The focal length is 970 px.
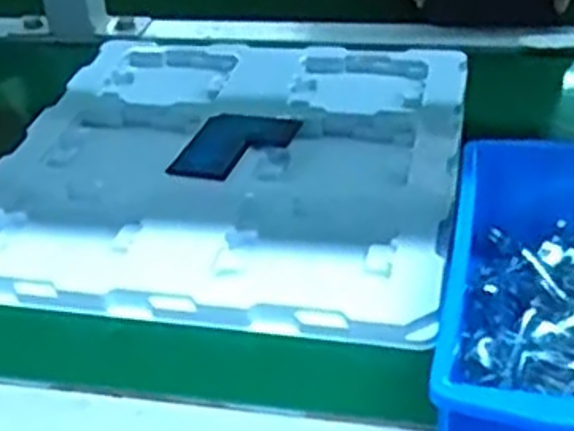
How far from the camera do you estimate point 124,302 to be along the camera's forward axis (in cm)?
49.0

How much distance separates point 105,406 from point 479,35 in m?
0.46

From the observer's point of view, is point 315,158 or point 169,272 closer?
point 169,272

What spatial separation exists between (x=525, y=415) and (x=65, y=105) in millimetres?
441

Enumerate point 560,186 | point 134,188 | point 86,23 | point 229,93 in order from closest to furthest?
point 560,186 → point 134,188 → point 229,93 → point 86,23

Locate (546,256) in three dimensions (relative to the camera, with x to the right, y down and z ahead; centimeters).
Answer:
(11.9, 1.9, 46.0)

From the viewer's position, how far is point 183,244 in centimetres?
52.5

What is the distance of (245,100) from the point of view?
0.67 meters

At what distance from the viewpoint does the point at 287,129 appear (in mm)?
633

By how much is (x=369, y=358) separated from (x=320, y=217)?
122 millimetres

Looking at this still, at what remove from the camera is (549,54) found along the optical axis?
754mm

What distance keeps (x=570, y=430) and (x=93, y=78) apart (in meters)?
0.48

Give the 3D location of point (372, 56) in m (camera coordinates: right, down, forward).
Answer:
(0.064, -0.120, 0.736)

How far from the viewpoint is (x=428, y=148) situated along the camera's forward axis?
601 mm

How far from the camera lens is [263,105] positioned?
0.66 meters

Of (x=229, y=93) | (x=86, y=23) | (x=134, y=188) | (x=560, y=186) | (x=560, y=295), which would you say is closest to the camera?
(x=560, y=295)

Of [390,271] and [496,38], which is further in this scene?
[496,38]

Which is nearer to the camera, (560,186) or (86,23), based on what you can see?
(560,186)

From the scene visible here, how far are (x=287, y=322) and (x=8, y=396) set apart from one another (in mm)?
136

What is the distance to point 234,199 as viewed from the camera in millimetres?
559

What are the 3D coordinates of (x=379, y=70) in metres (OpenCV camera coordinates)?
(0.068, -0.107, 0.723)

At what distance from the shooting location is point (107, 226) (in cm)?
56.8

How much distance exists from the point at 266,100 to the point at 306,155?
7.4cm
